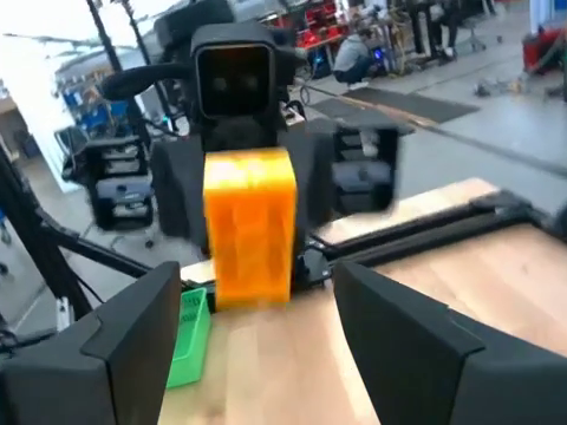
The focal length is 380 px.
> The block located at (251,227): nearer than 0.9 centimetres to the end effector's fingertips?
no
